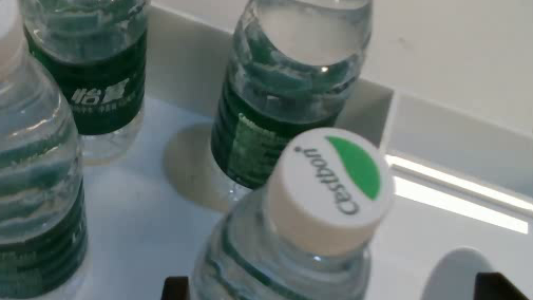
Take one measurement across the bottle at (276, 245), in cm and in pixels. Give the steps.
Physical size ≈ 5.0 cm
Opposite edges: (221, 221), (366, 285)
Size in pixels = √((366 - 221)² + (285 - 221)²) = 158 px
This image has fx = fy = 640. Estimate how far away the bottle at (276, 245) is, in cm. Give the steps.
Depth = focal length · physical size / size in pixels = 640 · 5.0 / 158 = 20.3 cm
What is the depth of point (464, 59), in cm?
46.0
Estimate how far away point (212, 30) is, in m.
0.339
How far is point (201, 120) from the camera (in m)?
0.404
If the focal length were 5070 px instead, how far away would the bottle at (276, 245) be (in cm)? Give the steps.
Depth = focal length · physical size / size in pixels = 5070 · 5.0 / 158 = 160.4 cm
